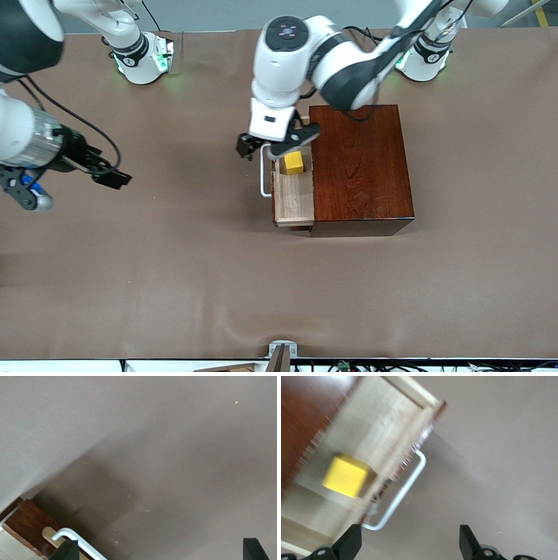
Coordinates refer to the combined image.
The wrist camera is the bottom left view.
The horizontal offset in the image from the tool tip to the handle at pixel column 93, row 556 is 14.5 centimetres to the left.
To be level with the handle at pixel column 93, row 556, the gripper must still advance 32.5 centimetres.
